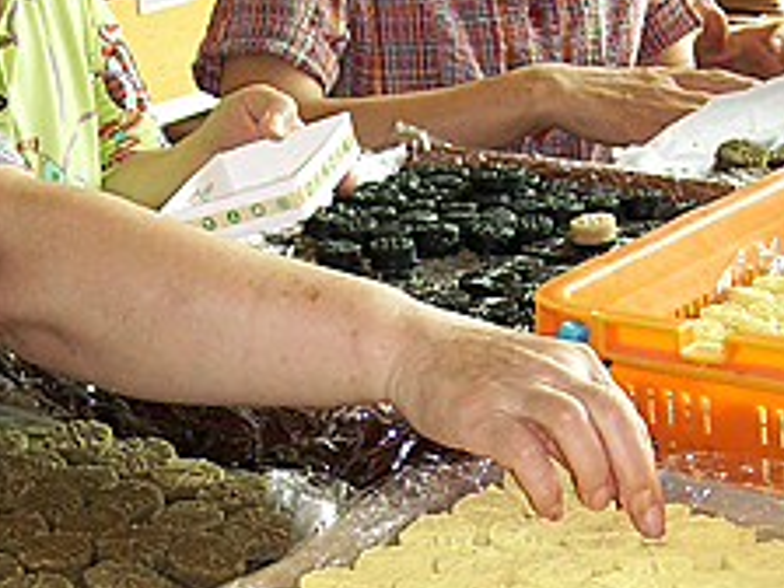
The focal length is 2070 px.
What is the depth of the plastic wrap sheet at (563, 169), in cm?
234.0
